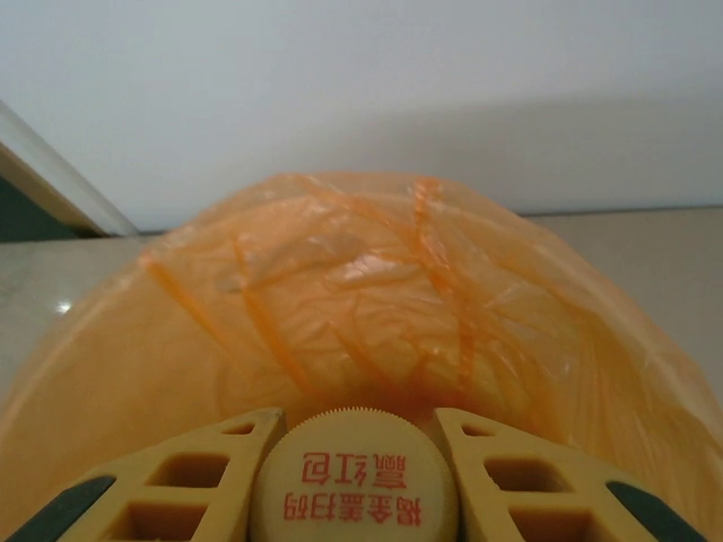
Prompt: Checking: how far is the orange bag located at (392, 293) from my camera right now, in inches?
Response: 10 inches

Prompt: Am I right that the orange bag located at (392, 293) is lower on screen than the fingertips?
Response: No

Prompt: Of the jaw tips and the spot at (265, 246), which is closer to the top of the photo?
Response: The spot at (265, 246)

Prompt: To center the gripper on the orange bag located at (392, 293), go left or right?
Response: Right

